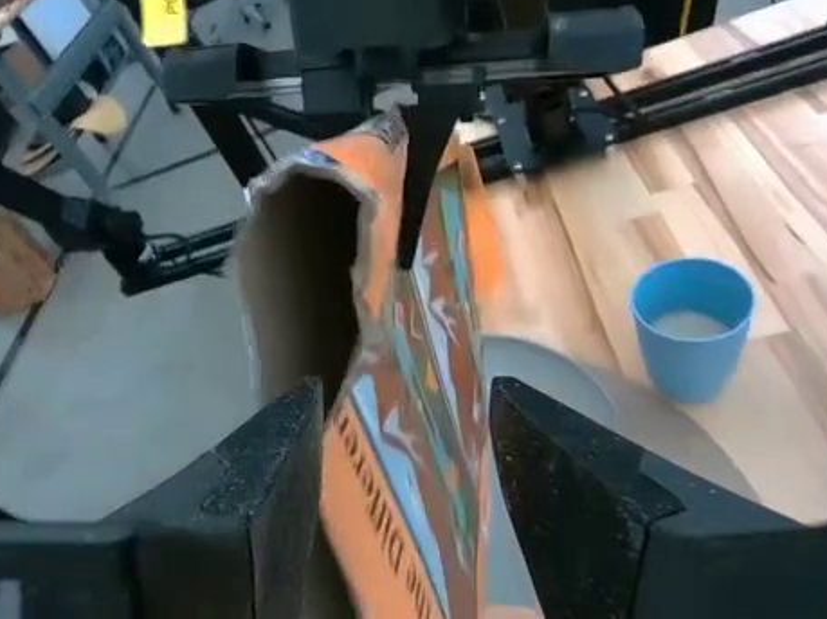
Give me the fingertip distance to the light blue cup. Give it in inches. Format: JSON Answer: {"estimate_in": 16.5}
